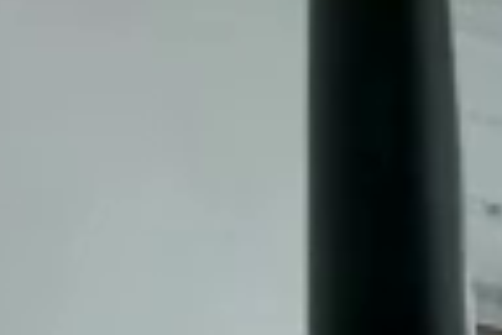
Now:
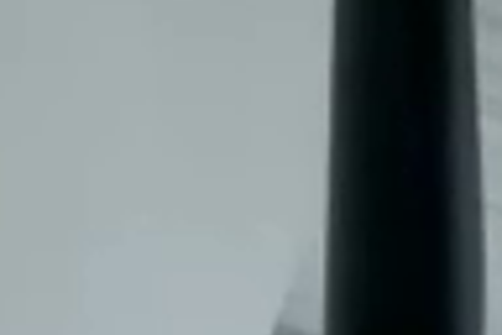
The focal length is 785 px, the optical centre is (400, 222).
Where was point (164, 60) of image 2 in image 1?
[177, 131]
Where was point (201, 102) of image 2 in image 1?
[214, 140]
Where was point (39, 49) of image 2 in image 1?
[90, 176]
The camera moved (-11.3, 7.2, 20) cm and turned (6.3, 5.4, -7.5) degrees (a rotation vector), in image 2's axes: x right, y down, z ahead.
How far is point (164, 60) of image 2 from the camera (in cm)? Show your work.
In image 1: (177, 131)
Lens distortion: too large to triangulate
Depth by eye ~ 52.1 cm
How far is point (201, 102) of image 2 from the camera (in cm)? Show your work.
In image 1: (214, 140)
Lens distortion: small
Without the rotation = (214, 140) rotated by (-6.3, -5.4, 7.5) degrees = (143, 197)
Shift in y = 197 - 102 = 95 px
Pixels from centre = 197 - 222 = -25 px
Depth = (focal length * move down - pixels from centre * move ahead) / shift = (785 * 7.2 - (-25) * 20) / 95 = (5652 - (-500)) / 95 = 6152 / 95 = 64.8 cm
